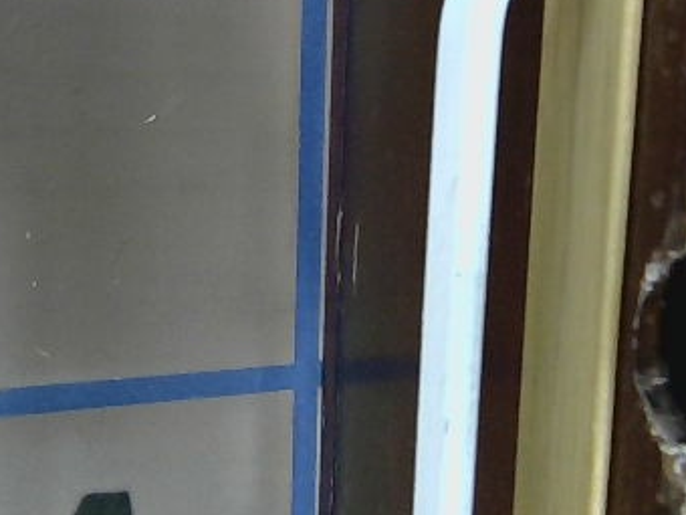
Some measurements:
[INFO] the spot at (670, 247) or the spot at (263, 21) in front: the spot at (670, 247)
[INFO] viewer distance to the spot at (644, 370): 19 centimeters
[INFO] the spot at (670, 247)–the spot at (329, 237) distance: 19 centimeters
